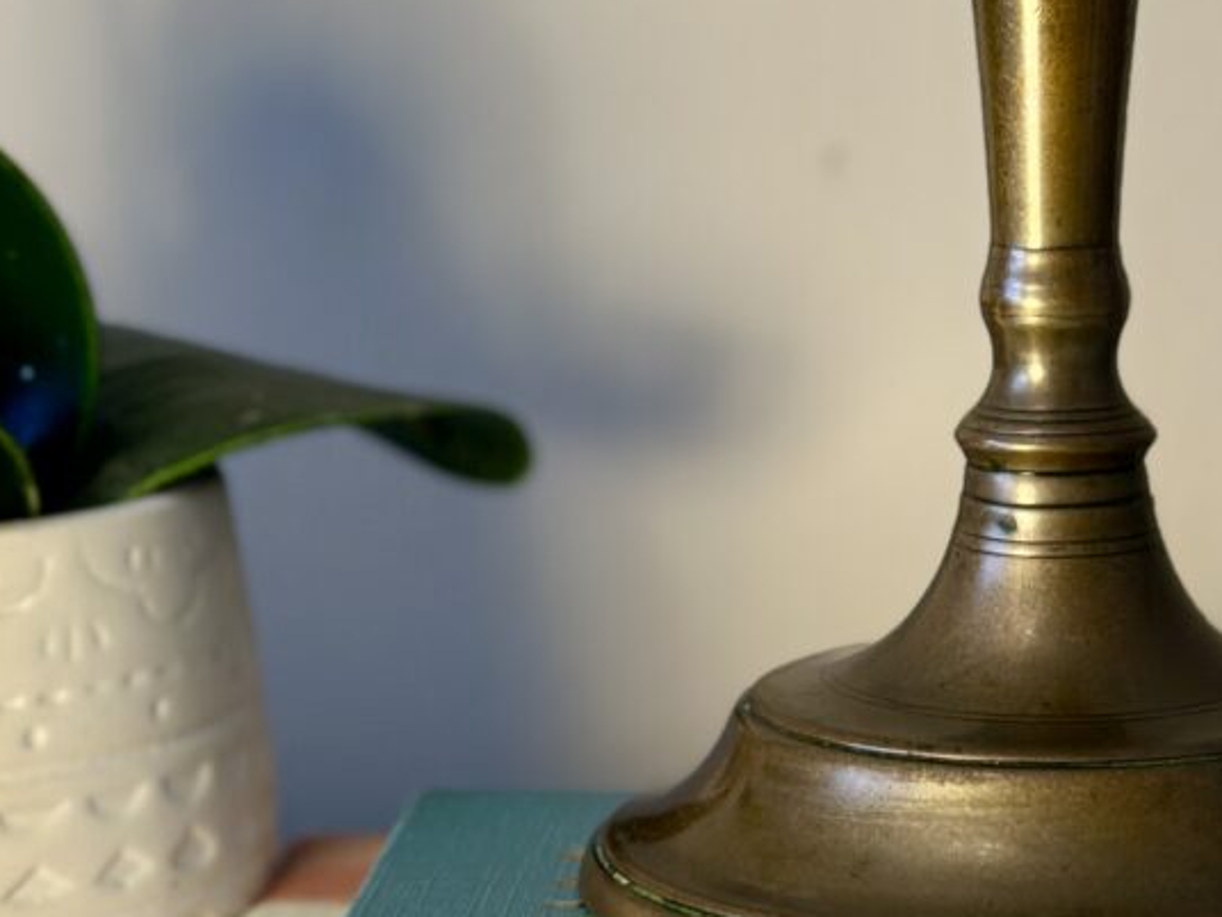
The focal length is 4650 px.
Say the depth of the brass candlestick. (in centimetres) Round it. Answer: 54 cm
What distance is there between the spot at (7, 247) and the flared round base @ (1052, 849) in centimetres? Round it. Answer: 16 cm
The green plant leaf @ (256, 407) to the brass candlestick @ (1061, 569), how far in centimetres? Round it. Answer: 11 cm
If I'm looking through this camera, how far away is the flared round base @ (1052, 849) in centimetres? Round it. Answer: 51 cm
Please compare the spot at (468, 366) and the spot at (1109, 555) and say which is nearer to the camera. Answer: the spot at (1109, 555)
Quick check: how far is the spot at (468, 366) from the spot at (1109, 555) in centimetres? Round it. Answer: 17 cm
